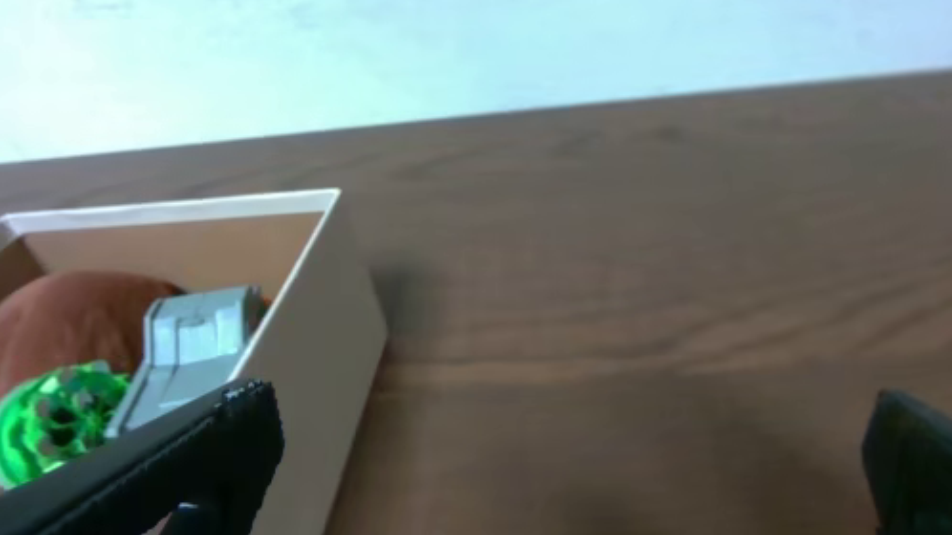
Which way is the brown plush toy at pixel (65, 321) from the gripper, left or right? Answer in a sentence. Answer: From the hand's current position, the brown plush toy at pixel (65, 321) is to the left.
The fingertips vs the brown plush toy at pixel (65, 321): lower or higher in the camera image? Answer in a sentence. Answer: In the camera image, the fingertips appear lower than the brown plush toy at pixel (65, 321).
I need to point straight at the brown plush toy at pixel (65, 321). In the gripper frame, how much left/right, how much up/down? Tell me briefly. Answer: Go 23 centimeters left and 9 centimeters down.
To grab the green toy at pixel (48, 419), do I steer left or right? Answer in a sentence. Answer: To center on the green toy at pixel (48, 419), the arm must translate left.
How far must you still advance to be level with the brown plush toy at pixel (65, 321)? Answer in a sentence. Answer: Only counting the approach direction, the brown plush toy at pixel (65, 321) is forward of the fingertip plane by 16 centimeters.
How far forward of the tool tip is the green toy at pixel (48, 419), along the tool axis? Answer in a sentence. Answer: The remaining forward travel before the fingers are even with the green toy at pixel (48, 419) is 11 centimeters.
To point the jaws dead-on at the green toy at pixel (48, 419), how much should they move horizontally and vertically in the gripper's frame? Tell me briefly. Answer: Shift 20 centimeters left and 10 centimeters down.
